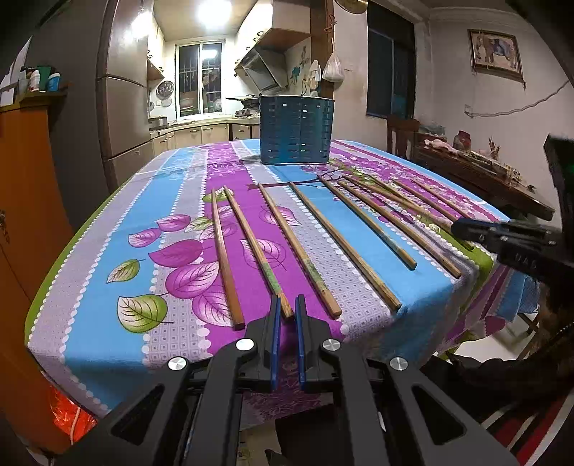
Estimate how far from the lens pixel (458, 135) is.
I'd say 145.5 cm.
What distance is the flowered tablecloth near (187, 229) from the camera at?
Somewhere near 20.9 cm.
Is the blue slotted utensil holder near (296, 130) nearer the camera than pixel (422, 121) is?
yes
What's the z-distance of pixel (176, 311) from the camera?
Pixel (176, 311) sits about 12.6 cm away.
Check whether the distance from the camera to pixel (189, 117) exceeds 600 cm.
no
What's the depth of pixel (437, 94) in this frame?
It's about 156.3 cm away.
